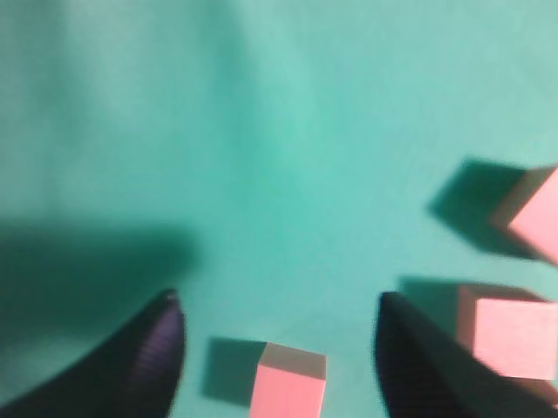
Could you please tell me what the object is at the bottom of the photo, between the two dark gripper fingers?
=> It is a pink block.
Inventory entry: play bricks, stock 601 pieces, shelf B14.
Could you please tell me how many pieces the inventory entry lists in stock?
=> 601 pieces
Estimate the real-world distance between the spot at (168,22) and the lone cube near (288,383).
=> 7.6 inches
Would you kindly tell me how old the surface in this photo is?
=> I'm sorry, but I can't tell the surface's age from a photo.
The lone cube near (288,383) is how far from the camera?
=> 7.8 inches
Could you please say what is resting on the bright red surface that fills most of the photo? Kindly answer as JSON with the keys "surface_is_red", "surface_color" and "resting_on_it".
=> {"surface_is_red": false, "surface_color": "teal green", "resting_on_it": "pink blocks"}
